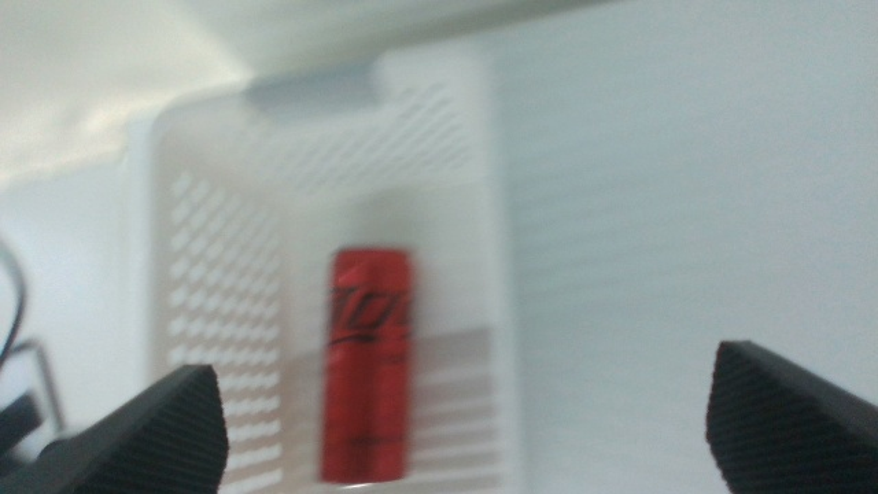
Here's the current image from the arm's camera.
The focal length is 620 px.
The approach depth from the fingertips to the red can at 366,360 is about 22 centimeters.
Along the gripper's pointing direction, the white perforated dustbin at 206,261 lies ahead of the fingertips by 23 centimeters.
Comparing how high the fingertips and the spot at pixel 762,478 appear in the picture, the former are higher.
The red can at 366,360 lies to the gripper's left.
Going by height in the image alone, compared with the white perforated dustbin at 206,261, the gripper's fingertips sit lower.
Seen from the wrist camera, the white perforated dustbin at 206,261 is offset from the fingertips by 14 centimeters left.
